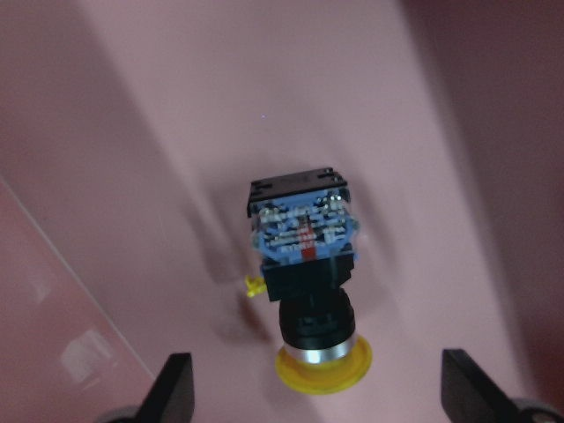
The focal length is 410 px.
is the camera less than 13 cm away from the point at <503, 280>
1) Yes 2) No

2) No

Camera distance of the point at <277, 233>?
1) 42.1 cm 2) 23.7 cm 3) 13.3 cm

3) 13.3 cm

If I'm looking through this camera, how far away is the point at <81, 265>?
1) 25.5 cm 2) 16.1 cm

2) 16.1 cm

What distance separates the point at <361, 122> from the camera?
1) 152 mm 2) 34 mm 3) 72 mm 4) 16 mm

1) 152 mm

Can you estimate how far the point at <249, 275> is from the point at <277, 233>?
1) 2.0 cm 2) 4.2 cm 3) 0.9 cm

2) 4.2 cm

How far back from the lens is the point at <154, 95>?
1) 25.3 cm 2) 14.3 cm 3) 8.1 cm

2) 14.3 cm

